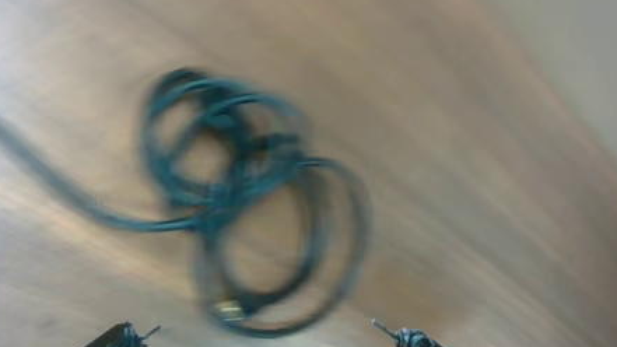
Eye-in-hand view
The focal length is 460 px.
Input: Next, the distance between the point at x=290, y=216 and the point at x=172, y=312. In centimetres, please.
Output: 10.0 centimetres
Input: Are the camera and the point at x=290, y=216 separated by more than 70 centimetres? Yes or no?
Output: No
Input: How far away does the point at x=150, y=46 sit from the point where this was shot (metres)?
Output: 0.265 metres
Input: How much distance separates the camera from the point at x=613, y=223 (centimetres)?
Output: 59.1 centimetres
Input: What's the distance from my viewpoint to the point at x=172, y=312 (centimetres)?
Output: 25.3 centimetres
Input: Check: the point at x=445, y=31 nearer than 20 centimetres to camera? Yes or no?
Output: No
